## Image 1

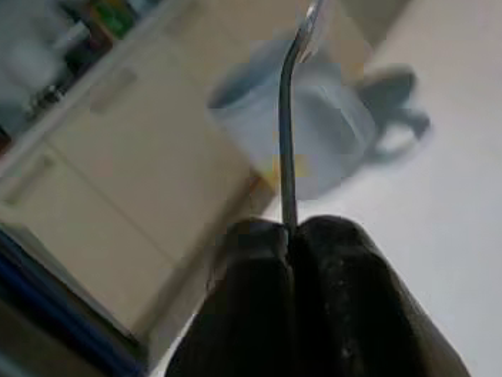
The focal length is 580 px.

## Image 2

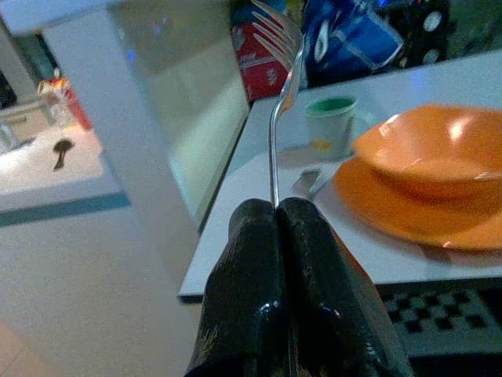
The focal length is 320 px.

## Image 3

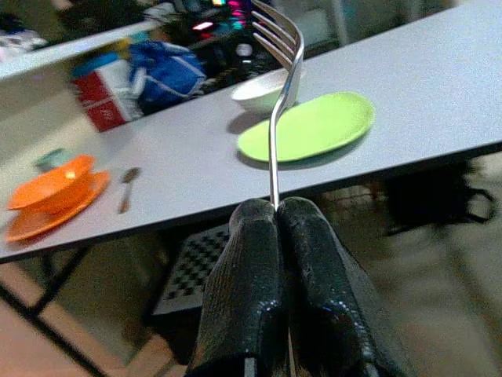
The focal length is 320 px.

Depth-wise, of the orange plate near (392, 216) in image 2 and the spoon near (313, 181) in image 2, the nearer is the orange plate.
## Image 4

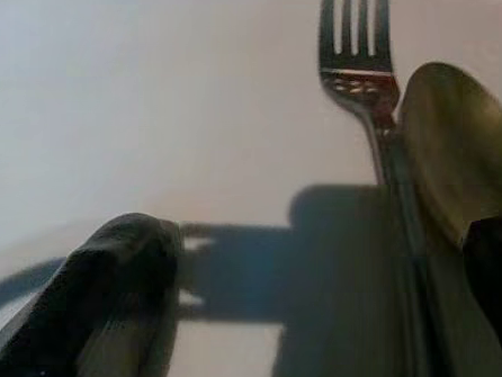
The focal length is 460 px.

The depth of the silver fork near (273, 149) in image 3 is 13 cm.
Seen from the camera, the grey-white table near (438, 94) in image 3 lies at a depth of 45 cm.
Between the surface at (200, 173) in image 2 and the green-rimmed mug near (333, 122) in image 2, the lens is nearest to the green-rimmed mug near (333, 122) in image 2.
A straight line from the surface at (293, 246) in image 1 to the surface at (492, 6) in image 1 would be 34 cm long.
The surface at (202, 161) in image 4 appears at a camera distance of 12 cm.
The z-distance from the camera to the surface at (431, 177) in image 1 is 28 cm.
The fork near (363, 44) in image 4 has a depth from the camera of 15 cm.
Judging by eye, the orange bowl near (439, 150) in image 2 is 39 cm from the camera.
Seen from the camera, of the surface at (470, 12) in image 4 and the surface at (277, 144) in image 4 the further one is the surface at (470, 12) in image 4.
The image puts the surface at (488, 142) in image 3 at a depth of 32 cm.
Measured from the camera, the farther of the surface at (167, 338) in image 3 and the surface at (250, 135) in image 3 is the surface at (167, 338) in image 3.
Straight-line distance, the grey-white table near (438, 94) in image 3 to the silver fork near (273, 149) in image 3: 42 cm.
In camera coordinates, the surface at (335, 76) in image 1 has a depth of 33 cm.
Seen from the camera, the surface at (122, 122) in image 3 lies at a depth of 115 cm.
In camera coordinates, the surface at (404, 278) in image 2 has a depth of 28 cm.
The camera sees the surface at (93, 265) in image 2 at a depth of 58 cm.
